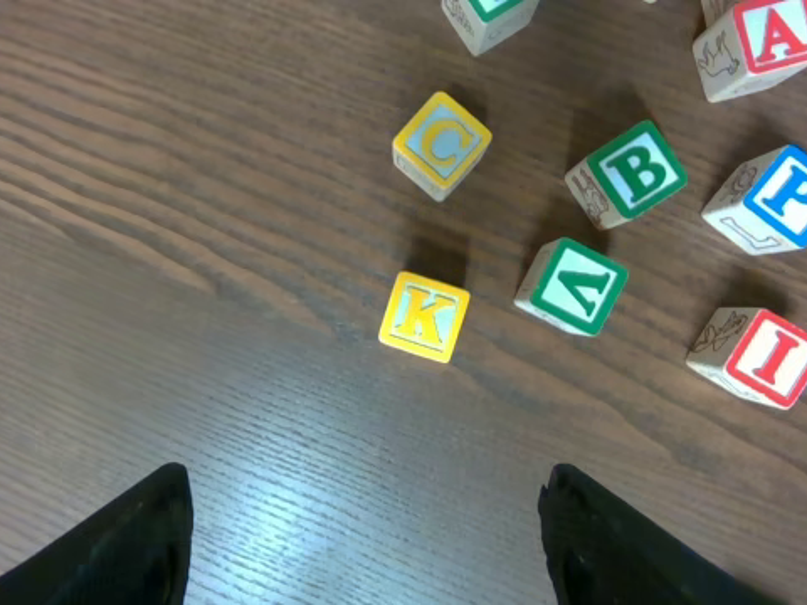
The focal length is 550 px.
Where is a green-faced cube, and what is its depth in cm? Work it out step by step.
Pixel: (629, 177)
Edges: (605, 145), (646, 208)
Span in the image = sqrt((646 - 605)^2 + (208 - 145)^2) = 75 px
Real span: about 3.0 cm
Depth = focal length * real span / span in the image = 550 * 3.0 / 75 = 22.0 cm
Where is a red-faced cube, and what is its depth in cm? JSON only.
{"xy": [755, 353], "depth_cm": 20.9}
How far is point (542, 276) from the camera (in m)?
0.216
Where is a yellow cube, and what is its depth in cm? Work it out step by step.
Pixel: (427, 305)
Edges: (412, 353), (435, 281)
Span in the image = sqrt((435 - 412)^2 + (353 - 281)^2) = 76 px
Real span: about 3.0 cm
Depth = focal length * real span / span in the image = 550 * 3.0 / 76 = 21.7 cm
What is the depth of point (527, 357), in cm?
24.5
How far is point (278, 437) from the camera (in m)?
0.253
